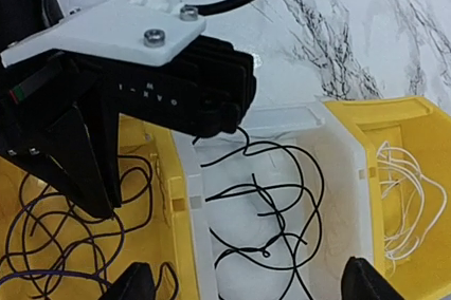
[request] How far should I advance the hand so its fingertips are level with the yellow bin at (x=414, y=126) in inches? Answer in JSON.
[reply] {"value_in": 8.5}
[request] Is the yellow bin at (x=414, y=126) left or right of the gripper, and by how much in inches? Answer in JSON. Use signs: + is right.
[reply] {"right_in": 6.3}
